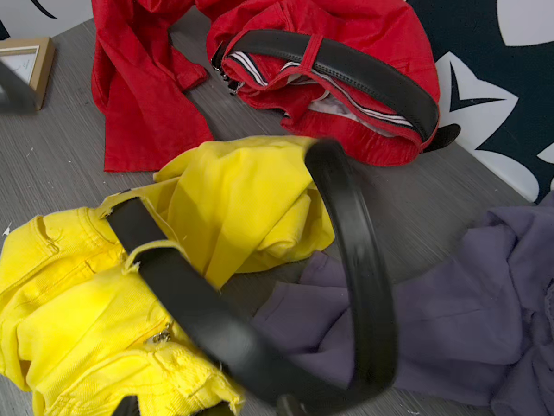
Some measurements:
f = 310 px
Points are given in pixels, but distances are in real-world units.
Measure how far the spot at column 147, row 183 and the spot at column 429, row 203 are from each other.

0.391 m

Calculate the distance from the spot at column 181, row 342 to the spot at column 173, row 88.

0.388 m

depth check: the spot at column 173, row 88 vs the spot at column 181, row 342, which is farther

the spot at column 173, row 88

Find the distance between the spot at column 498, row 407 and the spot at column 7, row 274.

0.470 m

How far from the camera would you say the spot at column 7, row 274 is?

0.209 m

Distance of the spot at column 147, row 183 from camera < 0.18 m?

no

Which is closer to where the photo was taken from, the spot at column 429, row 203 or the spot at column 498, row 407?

the spot at column 498, row 407

